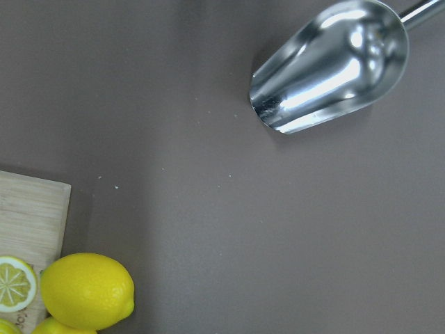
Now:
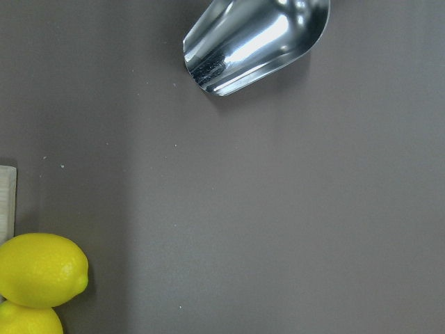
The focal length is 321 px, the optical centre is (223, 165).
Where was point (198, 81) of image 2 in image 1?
[260, 115]
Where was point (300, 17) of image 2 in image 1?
[372, 62]
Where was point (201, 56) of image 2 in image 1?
[267, 94]
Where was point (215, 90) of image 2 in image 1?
[275, 127]
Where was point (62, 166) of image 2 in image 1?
[116, 187]
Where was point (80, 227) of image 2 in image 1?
[127, 249]
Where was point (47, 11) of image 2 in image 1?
[117, 32]
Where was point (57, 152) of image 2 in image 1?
[112, 172]
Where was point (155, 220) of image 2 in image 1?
[201, 248]
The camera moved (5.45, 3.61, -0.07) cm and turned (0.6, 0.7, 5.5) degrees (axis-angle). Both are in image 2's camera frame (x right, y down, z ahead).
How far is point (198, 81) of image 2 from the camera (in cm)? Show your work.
Same point in image 1: (260, 115)
Lens distortion: small
With the camera's turn undone = (260, 115) rotated by (-0.6, -0.7, -5.5) degrees = (251, 115)
Disparity in x = 251 - 198 = 53 px
Pixels from centre = 251 - 223 = 28 px
Depth = (focal length * move right - pixels from centre * move ahead) / disparity = (321 * 5.45 - 28 * (-0.07)) / 53 = (1749.45 - (-1.96)) / 53 = 1751.41 / 53 = 33.0 cm
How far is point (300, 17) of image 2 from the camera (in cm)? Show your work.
Same point in image 1: (372, 62)
Lens distortion: small
With the camera's turn undone = (372, 62) rotated by (-0.6, -0.7, -5.5) degrees = (356, 53)
Disparity in x = 356 - 300 = 56 px
Pixels from centre = 356 - 223 = 133 px
Depth = (focal length * move right - pixels from centre * move ahead) / disparity = (321 * 5.45 - 133 * (-0.07)) / 56 = (1749.45 - (-9.31)) / 56 = 1758.76 / 56 = 31.4 cm
